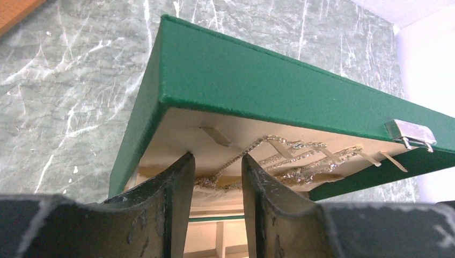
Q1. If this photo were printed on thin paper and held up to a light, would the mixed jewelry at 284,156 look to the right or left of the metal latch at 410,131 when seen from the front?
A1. Left.

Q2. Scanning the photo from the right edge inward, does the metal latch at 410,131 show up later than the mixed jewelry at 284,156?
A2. No.

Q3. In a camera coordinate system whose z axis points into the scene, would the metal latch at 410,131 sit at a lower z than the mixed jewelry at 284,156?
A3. Yes.

